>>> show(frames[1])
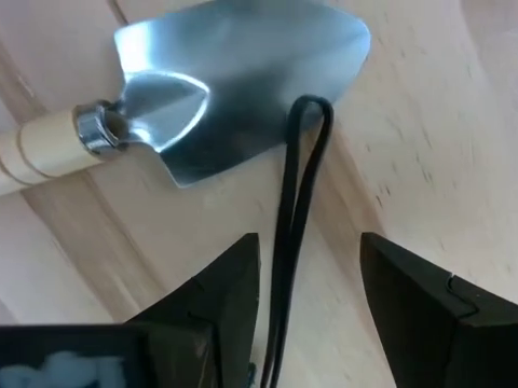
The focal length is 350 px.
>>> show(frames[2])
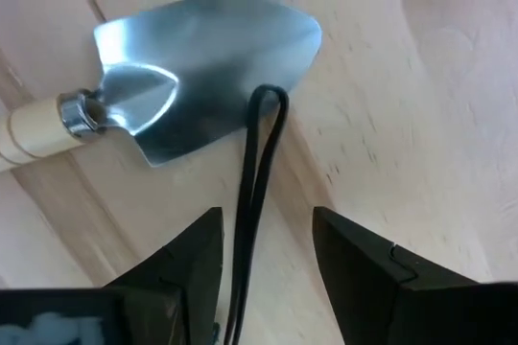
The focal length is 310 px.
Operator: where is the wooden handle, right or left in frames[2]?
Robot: left
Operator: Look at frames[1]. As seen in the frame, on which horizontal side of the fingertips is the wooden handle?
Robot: left
